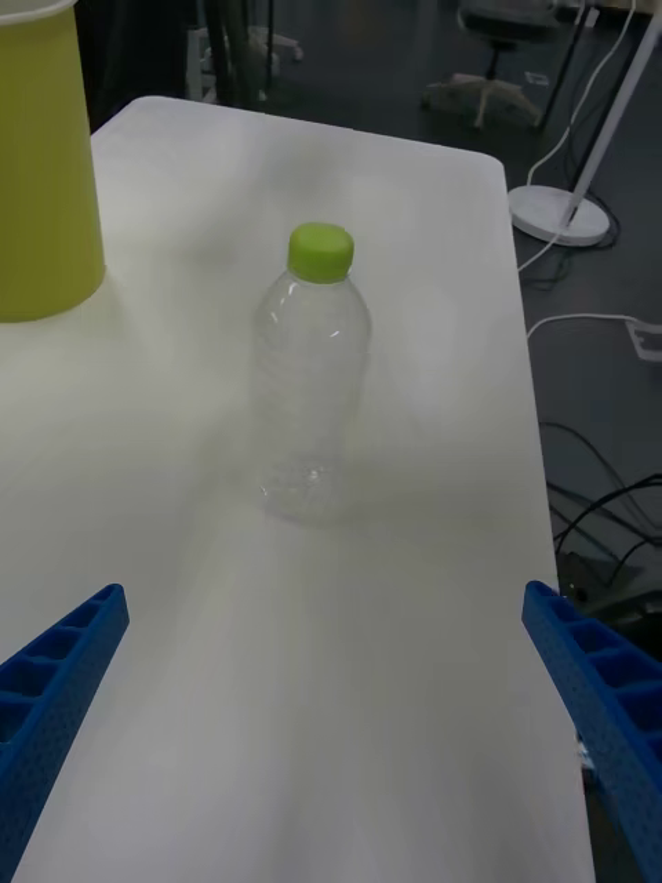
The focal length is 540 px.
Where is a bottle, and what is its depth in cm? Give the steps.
Pixel: (311, 388)
Endpoints: (253, 367), (364, 374)
Size in the image = √((364 - 253)² + (374 - 367)²) = 111 px
Actual size ≈ 6.2 cm
Depth = focal length · actual size / size in the image = 540 · 6.2 / 111 = 30.2 cm
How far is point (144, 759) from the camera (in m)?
0.287
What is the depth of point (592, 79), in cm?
320.4
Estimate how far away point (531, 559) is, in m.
0.390
